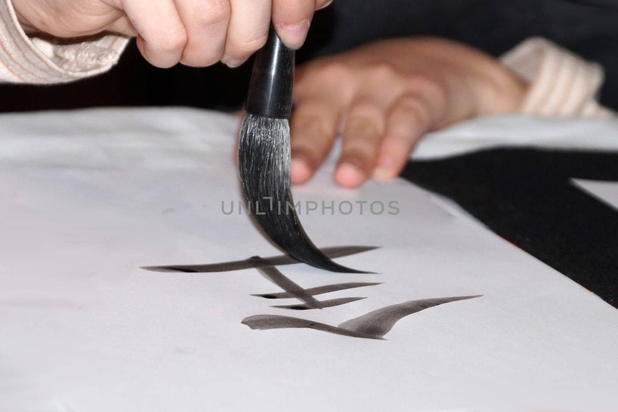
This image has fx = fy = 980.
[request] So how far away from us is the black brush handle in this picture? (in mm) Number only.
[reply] 440
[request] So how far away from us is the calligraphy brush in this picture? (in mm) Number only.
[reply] 454
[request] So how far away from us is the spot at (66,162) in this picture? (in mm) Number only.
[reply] 543
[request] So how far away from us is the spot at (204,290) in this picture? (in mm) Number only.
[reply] 428
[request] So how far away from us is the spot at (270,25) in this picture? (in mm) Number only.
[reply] 440
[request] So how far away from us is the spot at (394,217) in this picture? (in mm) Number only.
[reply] 524
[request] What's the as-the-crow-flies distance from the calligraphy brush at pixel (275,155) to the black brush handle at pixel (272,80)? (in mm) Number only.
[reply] 36
